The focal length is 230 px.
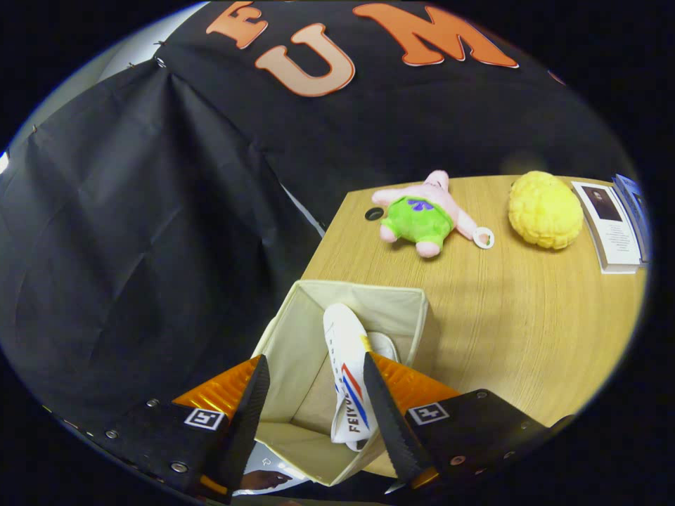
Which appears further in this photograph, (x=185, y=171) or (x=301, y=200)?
(x=301, y=200)

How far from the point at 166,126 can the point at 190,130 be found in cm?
11.2

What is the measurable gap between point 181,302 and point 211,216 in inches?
15.13

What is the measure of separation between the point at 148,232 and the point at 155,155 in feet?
1.111

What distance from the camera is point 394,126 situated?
59.2cm

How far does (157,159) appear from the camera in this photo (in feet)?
1.918

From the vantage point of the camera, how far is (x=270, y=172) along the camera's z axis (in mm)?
919

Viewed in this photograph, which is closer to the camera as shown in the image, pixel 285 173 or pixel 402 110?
pixel 402 110

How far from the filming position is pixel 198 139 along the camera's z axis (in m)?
0.691

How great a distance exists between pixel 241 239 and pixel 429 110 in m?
0.844

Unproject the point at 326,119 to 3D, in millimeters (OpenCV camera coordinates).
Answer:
(-23, -518, 655)

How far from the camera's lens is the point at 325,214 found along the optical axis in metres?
1.052

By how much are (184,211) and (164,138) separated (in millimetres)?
374

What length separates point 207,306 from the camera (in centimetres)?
74.0

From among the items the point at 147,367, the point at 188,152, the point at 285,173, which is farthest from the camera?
the point at 285,173

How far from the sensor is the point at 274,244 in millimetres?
967

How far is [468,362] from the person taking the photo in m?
0.272

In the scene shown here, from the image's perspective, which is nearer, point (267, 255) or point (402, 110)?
point (402, 110)

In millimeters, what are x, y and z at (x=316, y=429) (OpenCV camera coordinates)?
(-25, 352, 285)

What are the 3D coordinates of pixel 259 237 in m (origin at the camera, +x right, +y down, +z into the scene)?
(-0.323, -0.078, 0.916)

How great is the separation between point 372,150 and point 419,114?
23.4cm

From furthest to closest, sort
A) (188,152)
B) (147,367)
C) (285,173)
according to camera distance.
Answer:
1. (285,173)
2. (188,152)
3. (147,367)

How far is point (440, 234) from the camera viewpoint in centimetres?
40.3
